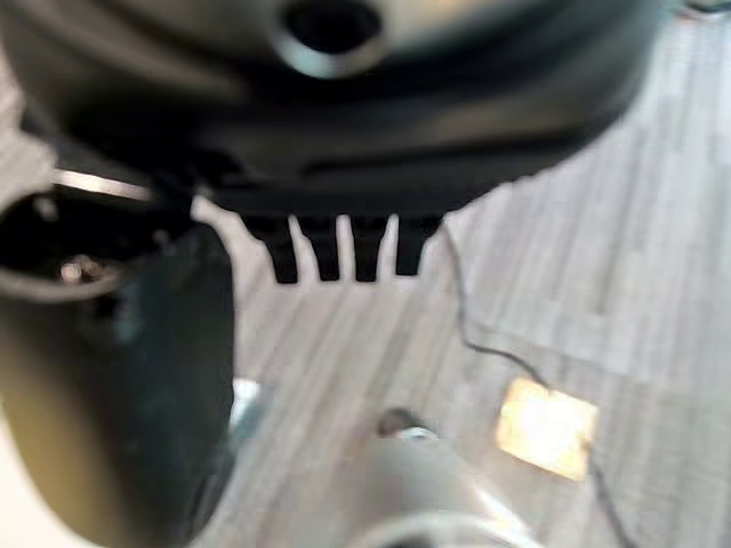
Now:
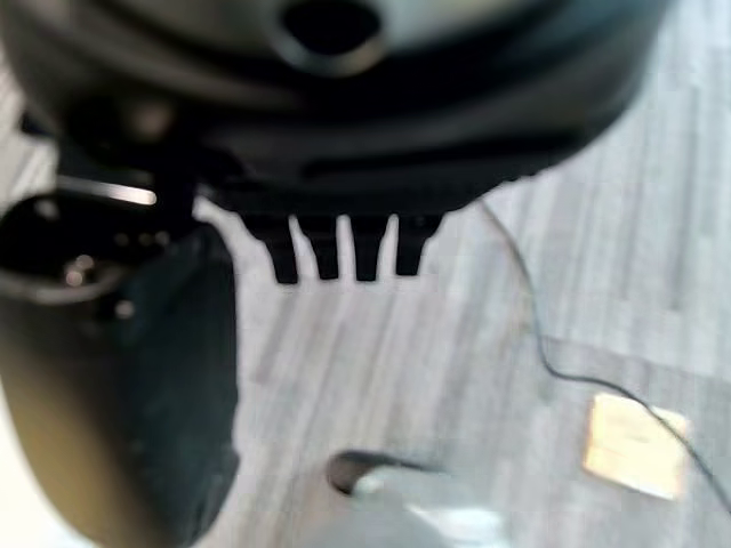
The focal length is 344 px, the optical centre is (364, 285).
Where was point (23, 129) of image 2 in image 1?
on the gripper
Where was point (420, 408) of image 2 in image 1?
[359, 376]
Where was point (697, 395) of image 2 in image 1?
[608, 390]
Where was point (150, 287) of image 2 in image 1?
on the gripper
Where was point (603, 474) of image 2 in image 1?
[512, 452]
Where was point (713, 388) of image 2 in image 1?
[625, 385]
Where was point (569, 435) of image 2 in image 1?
[485, 413]
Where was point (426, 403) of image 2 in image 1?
[364, 373]
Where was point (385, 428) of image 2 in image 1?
[324, 391]
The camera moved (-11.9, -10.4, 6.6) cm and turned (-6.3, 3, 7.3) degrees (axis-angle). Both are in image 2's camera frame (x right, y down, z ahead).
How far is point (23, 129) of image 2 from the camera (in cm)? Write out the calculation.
Match in image 1: it moves with the camera, so can't triangulate
Depth ≈ 5.8 cm
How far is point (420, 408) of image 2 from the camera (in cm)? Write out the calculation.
Match in image 1: (359, 376)
Lens distortion: small
With the camera's turn undone = (359, 376) rotated by (6.3, -3, -7.3) degrees = (350, 338)
Disparity in x = 350 - 420 = -70 px
Pixels from centre = 350 - 364 = -14 px
Depth = (focal length * move right - pixels from centre * move ahead) / disparity = (344 * (-11.9) - (-14) * 6.6) / (-70) = (-4093.6 - (-92.4)) / (-70) = -4001.2 / (-70) = 57.2 cm
